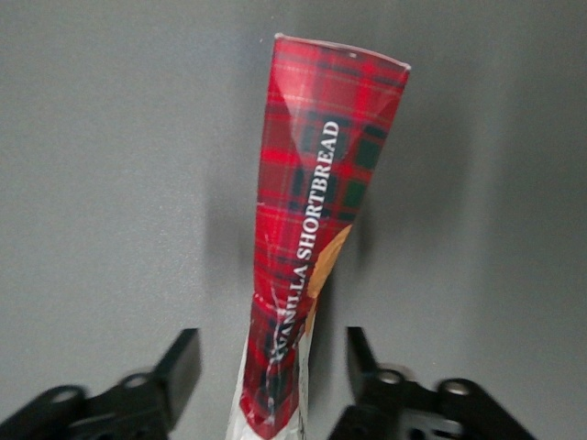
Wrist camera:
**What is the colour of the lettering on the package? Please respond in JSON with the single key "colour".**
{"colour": "white"}

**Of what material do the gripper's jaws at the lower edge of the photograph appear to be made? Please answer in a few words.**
Black plastic or painted metal

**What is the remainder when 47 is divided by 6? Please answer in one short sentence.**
The remainder is 5.

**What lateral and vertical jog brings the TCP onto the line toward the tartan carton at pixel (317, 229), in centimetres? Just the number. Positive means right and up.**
(2.0, 5.5)

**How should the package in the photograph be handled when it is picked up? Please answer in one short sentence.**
It should be grasped gently, as its contents may be fragile and could crumble under pressure.

